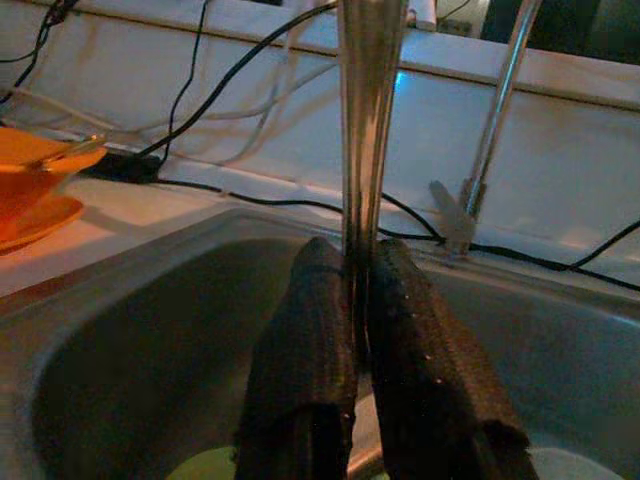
Quick one: how much further out is the surface at (x=151, y=272) than the surface at (x=46, y=394) (millimetres)? about 115 millimetres
Estimate the distance from the camera to the surface at (x=50, y=395). Answer in millimetres. about 167 millimetres
Determine the distance from the surface at (x=46, y=394) to the surface at (x=405, y=383). Answer in millimetres. about 167 millimetres
From where this photo was taken, how far away is the surface at (x=192, y=274) (millimetres)? about 326 millimetres
